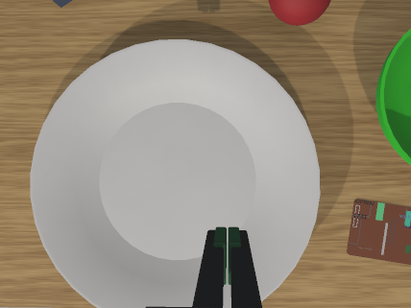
What's the distance from my viewpoint to the plate seen at (171, 174)?
=> The plate seen at (171, 174) sits about 33.0 centimeters away.
what is distance of pixel (331, 266) to the camera
=> Estimated at 32.7 centimeters.
Work out how far the card seen at (395, 233) is from the plate seen at (171, 174).
=> Just about 22.2 centimeters.
distance from pixel (6, 204) to pixel (331, 266)?
=> About 32.3 centimeters.
